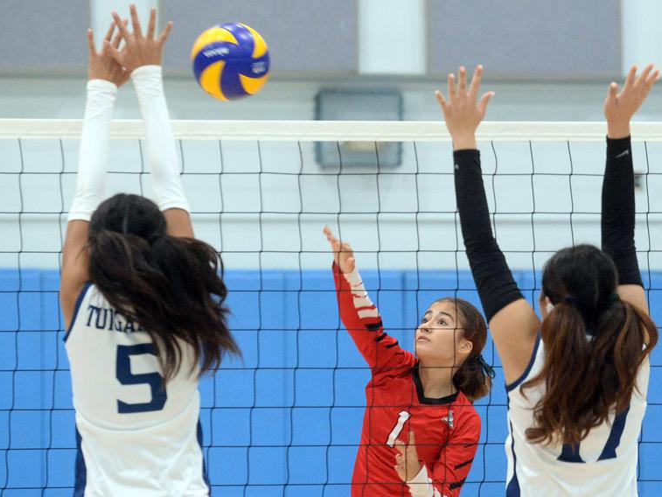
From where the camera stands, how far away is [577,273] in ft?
14.0

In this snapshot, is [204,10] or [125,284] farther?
[204,10]

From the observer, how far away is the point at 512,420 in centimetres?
449

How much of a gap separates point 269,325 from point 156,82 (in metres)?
7.28

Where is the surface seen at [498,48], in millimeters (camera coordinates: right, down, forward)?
(1261, -1508, 13978)

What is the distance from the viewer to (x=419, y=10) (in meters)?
14.0

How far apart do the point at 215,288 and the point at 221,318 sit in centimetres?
11

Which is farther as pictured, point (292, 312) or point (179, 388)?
point (292, 312)

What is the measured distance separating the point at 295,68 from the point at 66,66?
5.50 ft

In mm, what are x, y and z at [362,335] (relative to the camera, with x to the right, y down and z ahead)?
(118, 326, 6952)

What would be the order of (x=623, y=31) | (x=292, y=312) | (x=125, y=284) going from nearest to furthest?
(x=125, y=284), (x=292, y=312), (x=623, y=31)

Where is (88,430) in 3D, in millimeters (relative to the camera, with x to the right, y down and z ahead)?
(-559, 419, 4289)

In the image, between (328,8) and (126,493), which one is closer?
(126,493)

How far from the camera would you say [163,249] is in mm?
4193

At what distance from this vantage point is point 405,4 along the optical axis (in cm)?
1391

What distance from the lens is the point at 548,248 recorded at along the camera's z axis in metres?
13.2

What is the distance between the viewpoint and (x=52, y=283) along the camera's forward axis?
1176 cm

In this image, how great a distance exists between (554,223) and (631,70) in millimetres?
8645

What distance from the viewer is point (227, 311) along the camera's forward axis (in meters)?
4.45

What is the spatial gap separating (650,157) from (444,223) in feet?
5.81

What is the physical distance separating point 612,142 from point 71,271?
4.75 feet

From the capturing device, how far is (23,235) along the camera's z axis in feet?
42.1

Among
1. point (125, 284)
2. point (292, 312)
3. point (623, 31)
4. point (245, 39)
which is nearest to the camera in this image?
point (125, 284)
